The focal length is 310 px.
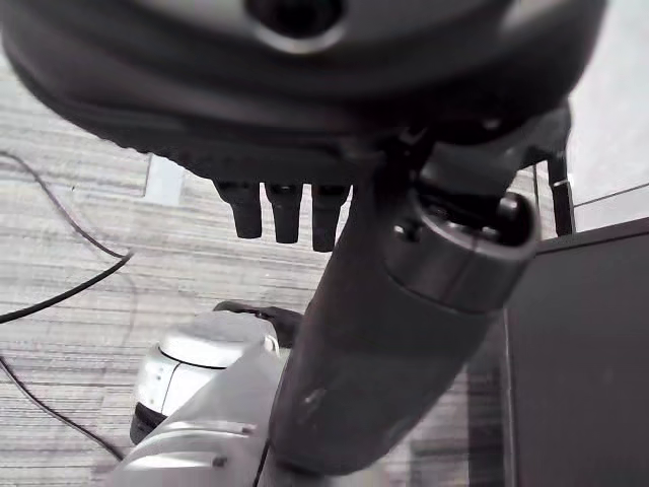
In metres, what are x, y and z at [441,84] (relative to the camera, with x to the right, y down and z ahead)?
(0.017, -0.024, 0.043)

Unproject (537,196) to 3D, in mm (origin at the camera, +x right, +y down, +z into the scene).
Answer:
(602, -167, 856)

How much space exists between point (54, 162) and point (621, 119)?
4.136ft

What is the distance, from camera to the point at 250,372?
0.204 m

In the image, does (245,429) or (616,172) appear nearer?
(245,429)

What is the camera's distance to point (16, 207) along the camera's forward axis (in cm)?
50.5

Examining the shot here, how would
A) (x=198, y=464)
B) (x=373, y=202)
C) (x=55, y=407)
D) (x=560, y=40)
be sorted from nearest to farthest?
1. (x=560, y=40)
2. (x=373, y=202)
3. (x=198, y=464)
4. (x=55, y=407)

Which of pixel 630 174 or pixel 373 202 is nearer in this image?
pixel 373 202

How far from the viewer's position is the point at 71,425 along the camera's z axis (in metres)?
0.493

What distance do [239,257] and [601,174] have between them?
946mm

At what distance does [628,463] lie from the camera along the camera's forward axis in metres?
0.300

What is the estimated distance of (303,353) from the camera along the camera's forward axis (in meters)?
0.089

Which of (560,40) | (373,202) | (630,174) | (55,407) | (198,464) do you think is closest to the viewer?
(560,40)

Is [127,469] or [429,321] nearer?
[429,321]

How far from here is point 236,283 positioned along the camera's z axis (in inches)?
23.01

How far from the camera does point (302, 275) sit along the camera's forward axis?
0.624 meters

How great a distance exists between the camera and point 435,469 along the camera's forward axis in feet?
2.142

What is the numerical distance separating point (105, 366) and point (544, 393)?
66.5cm

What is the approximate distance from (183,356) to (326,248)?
17.7 centimetres

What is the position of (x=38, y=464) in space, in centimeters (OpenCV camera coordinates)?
(-45.5, 33.1, 47.2)

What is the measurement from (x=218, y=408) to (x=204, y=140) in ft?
0.499

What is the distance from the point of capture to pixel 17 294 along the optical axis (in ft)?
1.613

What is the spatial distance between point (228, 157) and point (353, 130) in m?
0.027
